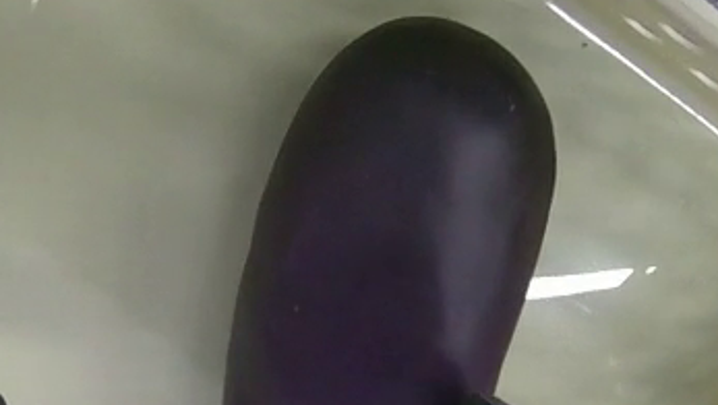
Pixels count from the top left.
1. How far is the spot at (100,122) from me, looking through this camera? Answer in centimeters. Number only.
18.0
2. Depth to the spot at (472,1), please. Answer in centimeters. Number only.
17.7
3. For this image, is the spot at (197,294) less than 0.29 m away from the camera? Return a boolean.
True
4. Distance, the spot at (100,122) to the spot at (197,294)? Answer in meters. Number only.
0.042
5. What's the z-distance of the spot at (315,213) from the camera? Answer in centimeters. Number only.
14.9
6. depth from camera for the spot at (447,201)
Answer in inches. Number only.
5.7
